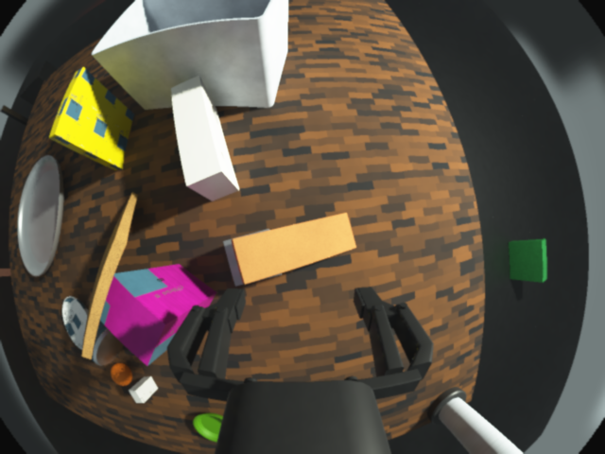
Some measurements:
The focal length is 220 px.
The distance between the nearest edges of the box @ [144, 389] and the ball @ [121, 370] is 1.8 centimetres.
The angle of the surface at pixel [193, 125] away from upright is 90°.
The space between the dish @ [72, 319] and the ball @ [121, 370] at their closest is 5.9 centimetres.
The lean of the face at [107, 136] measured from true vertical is 0°.
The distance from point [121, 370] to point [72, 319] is 17.7 centimetres.
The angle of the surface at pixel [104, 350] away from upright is 0°.
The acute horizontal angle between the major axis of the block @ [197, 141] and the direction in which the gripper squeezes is 70°.
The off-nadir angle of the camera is 6°.
